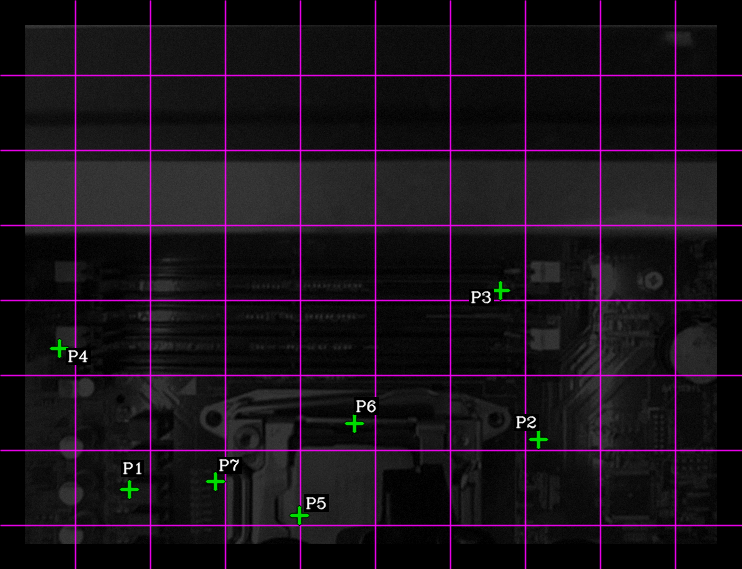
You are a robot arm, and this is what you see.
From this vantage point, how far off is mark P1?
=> About 0.200m
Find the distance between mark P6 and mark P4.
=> About 0.102m
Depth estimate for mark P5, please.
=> About 0.199m
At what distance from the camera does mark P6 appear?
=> About 0.201m
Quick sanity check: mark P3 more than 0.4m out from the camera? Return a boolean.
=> False
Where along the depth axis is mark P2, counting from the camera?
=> About 0.204m
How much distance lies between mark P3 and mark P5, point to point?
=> About 0.097m
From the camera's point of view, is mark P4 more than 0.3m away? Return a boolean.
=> False
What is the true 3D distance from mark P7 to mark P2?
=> About 0.109m
